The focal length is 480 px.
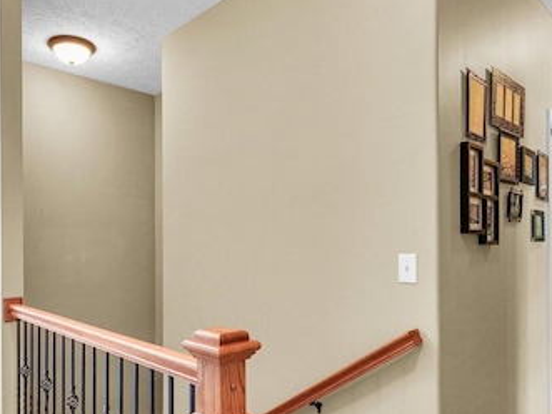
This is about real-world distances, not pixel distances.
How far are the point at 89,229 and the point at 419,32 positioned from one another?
3.09 m

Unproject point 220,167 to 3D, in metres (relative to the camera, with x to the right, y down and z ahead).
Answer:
(-0.36, -0.23, 2.96)

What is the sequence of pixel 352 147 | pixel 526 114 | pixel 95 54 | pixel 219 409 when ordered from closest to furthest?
pixel 219 409 → pixel 352 147 → pixel 526 114 → pixel 95 54

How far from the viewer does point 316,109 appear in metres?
2.45

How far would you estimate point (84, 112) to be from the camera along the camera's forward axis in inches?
163

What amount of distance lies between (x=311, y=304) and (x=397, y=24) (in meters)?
1.31

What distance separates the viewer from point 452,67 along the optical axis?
7.14 feet

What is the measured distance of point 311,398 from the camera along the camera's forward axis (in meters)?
2.07

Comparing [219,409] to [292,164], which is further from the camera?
[292,164]

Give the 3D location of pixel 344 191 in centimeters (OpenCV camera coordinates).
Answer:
(30, -6, 231)

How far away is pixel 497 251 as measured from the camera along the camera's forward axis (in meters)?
2.54

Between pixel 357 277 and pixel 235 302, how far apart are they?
0.86 m

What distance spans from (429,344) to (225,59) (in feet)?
6.54

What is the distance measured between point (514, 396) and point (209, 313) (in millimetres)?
1722

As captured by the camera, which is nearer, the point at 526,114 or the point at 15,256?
the point at 15,256

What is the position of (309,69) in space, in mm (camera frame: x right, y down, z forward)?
(145, -676, 2504)

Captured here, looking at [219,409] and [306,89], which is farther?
[306,89]

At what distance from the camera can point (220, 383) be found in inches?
46.7

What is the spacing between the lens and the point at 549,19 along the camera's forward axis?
11.2 feet

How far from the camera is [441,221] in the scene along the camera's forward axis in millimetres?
2028

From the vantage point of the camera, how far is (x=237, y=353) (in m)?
1.20

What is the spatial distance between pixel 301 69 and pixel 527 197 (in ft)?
4.87

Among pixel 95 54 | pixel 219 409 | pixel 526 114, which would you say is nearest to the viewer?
pixel 219 409
